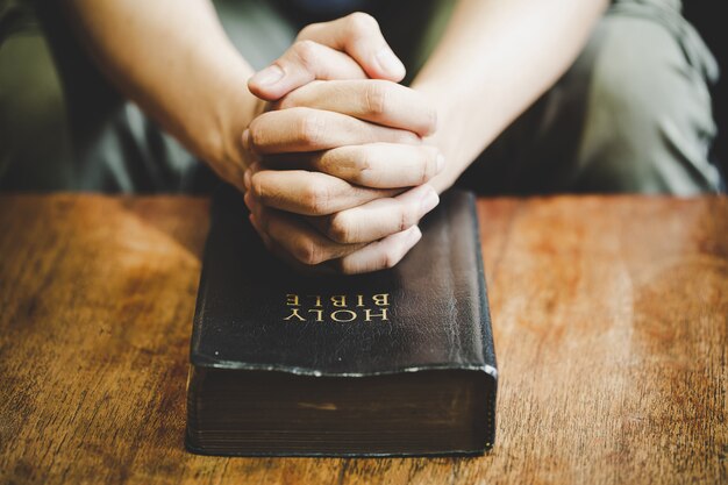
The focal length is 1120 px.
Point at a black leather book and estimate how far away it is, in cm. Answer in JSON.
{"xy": [342, 347], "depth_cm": 52.9}
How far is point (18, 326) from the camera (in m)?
0.61
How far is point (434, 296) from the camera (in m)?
0.57
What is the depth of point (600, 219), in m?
0.70
